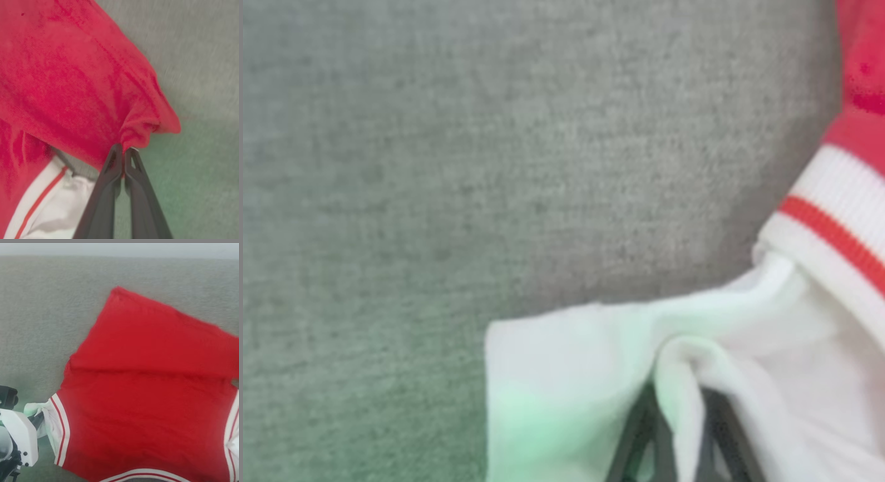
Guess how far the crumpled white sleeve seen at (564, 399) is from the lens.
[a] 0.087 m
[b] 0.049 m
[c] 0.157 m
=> a
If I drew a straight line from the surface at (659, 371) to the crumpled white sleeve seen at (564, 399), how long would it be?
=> 0.014 m
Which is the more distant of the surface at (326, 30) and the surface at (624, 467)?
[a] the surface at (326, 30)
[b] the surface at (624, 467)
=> a
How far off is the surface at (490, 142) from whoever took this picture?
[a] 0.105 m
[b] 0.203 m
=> a
